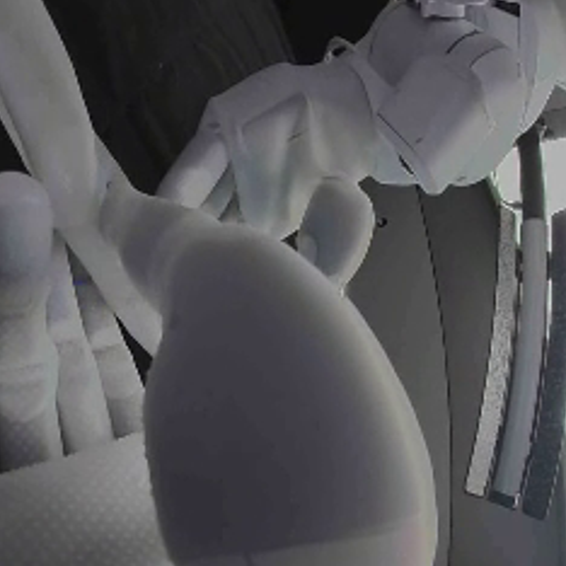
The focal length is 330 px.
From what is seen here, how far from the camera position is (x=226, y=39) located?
1.311 m

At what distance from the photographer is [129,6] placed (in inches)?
28.52

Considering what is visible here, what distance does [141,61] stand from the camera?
0.769m

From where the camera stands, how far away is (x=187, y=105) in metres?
0.977

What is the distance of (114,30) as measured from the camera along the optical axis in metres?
0.672

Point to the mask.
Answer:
(8, 56)

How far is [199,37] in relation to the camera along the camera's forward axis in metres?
1.085

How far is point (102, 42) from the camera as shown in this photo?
63.1cm
